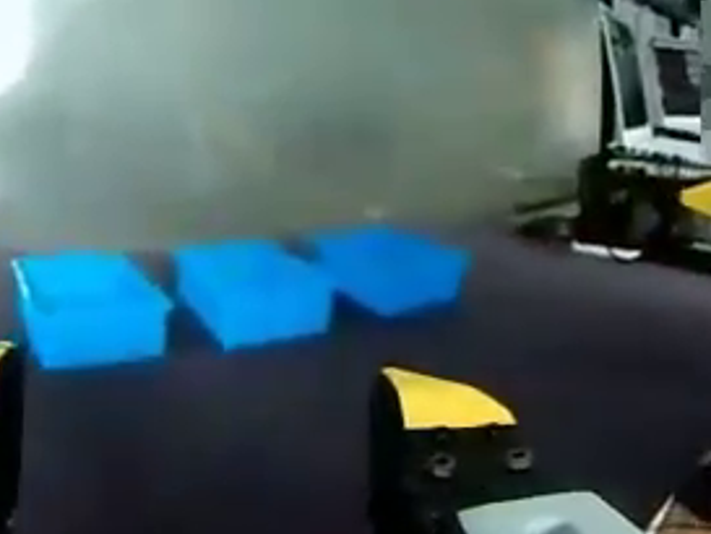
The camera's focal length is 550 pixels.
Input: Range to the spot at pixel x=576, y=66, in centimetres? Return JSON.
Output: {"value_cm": 138}
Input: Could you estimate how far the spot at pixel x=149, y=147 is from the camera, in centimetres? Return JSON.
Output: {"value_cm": 73}
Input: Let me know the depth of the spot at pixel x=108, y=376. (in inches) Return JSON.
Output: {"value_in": 16}
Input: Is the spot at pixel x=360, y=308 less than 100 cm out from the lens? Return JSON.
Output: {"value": true}
